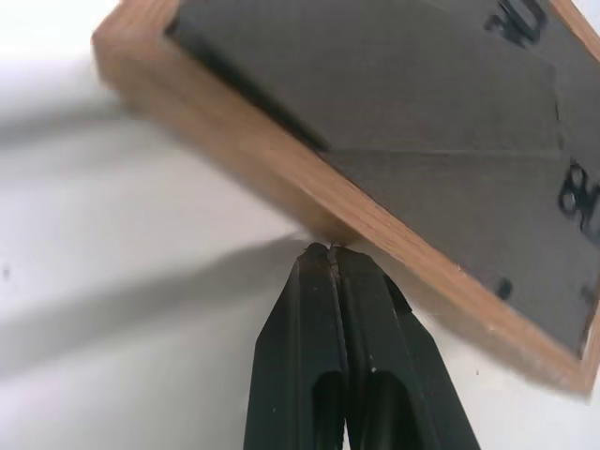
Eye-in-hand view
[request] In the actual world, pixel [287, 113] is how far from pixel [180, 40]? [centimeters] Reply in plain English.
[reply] 2.5 cm
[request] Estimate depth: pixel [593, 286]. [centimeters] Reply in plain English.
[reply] Looks like 13.5 cm.
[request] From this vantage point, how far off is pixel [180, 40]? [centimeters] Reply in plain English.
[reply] It's 7.1 cm away.
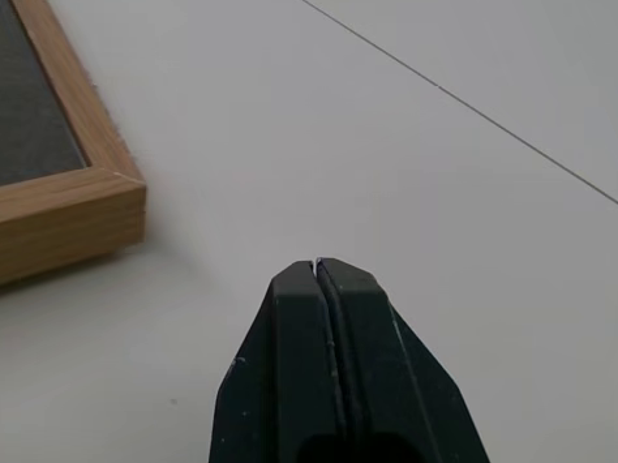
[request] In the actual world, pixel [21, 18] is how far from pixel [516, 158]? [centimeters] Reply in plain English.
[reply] 19.6 cm
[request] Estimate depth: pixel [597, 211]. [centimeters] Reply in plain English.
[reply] Looks like 21.8 cm.
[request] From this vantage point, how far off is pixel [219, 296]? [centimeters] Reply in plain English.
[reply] It's 13.9 cm away.
